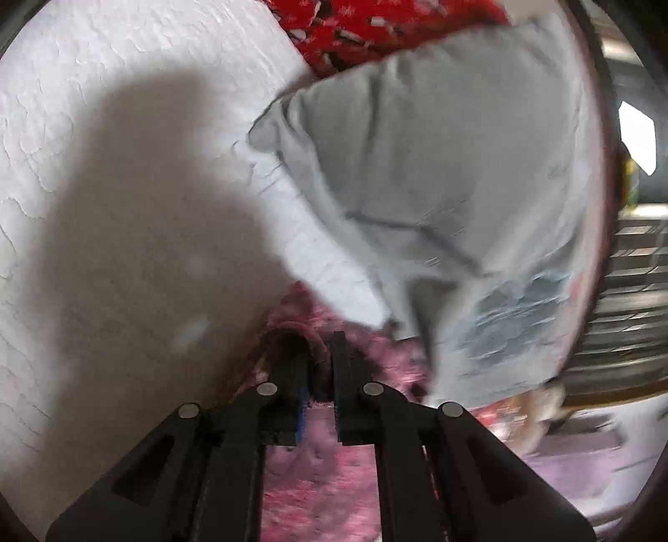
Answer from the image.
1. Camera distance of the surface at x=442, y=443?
Roughly 5.3 centimeters.
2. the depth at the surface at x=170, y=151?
Depth: 10.1 centimeters.
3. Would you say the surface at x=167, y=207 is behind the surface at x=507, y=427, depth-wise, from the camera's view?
no
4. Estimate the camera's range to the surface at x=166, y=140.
9.8 centimeters.
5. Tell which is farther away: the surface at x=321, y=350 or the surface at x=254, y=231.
The surface at x=254, y=231, it's more distant.
